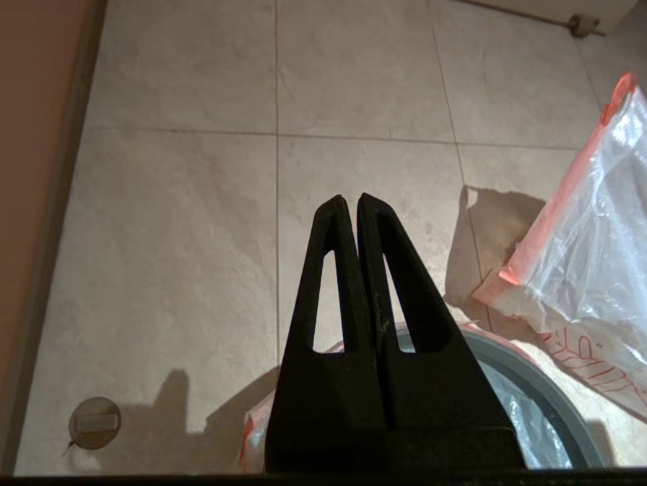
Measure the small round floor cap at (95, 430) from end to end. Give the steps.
True span: about 6.1 cm
Edge pixels: (95, 397), (95, 450)
Span in the image = 450 - 397 = 53 px
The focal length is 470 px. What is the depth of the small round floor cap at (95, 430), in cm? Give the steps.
Depth = focal length * true span / span in the image = 470 * 6.1 / 53 = 54.1 cm
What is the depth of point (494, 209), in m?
0.785
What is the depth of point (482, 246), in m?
0.750
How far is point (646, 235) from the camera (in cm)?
49.2
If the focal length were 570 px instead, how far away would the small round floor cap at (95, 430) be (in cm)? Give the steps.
Depth = focal length * true span / span in the image = 570 * 6.1 / 53 = 65.6 cm
